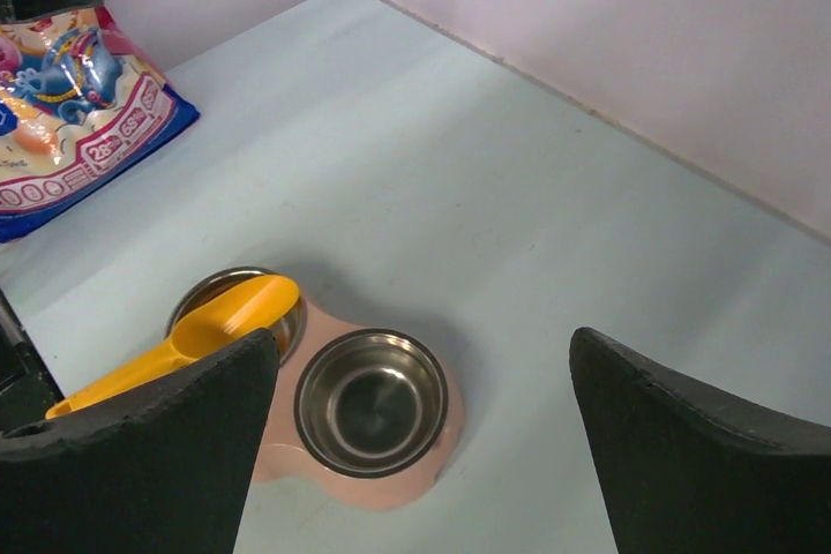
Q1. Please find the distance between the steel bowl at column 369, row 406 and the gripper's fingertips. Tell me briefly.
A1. It measures 33.8 centimetres.

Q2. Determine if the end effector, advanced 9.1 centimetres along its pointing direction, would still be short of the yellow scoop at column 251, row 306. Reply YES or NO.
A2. YES

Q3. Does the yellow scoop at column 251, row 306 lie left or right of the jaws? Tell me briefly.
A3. That's left.

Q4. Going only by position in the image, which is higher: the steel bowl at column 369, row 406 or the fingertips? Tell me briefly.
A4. The fingertips are higher in the image.

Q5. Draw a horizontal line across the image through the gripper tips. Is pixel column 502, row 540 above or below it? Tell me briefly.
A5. Pixel column 502, row 540 appears below the gripper tips in the image.

